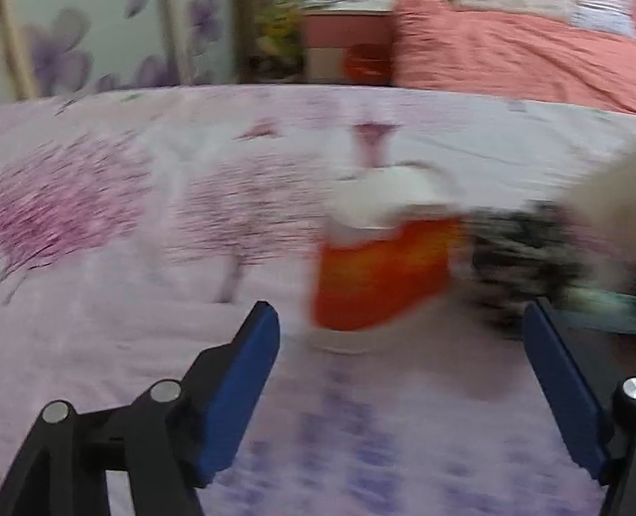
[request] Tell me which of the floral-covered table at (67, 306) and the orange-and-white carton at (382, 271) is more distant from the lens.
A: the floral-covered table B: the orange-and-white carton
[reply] A
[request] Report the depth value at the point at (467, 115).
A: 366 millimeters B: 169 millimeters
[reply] A
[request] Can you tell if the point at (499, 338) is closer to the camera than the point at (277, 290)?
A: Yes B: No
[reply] A
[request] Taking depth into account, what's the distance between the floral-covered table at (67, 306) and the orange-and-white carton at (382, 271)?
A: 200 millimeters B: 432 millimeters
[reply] A
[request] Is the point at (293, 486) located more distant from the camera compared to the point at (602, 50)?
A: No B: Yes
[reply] A
